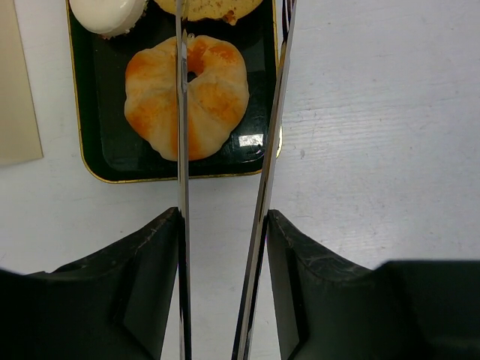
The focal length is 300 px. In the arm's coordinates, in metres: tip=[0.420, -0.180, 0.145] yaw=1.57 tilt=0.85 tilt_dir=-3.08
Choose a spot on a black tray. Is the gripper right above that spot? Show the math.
Black tray: pixel (91, 112)
Spot straight below the gripper: (238, 195)
Error right in the picture ≈ -0.139 m
Error up in the picture ≈ 0.078 m
Picture right, in the arm's axes = (cos(yaw), sin(yaw)) = (cos(1.57), sin(1.57)) = (0.001, 1.000)
Picture up, in the arm's axes = (-sin(yaw), cos(yaw)) = (-1.000, 0.001)
Move = error right * picture right + error up * picture up = -0.139 * (0.001, 1.000) + 0.078 * (-1.000, 0.001) = (-0.078, -0.139) m
Target = tip + move = (0.420, -0.180) + (-0.078, -0.139) = (0.342, -0.319) m
Distance to move = sqrt((-0.078)^2 + (-0.139)^2) = 0.159 m
Lined up (within 0.02 m)? 0.159 >= 0.02, so no
